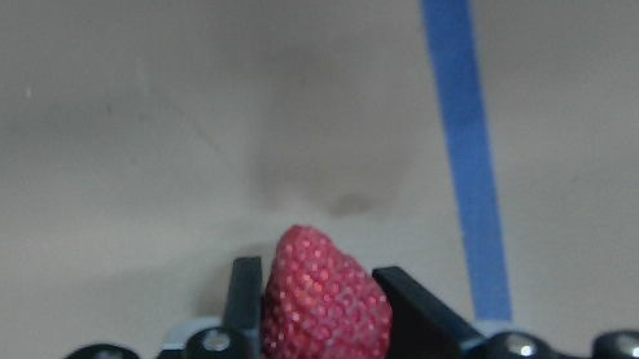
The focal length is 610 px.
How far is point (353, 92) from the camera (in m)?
0.136
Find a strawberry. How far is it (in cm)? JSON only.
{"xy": [327, 315], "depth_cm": 12.8}
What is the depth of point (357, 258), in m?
0.157
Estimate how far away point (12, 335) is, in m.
0.190
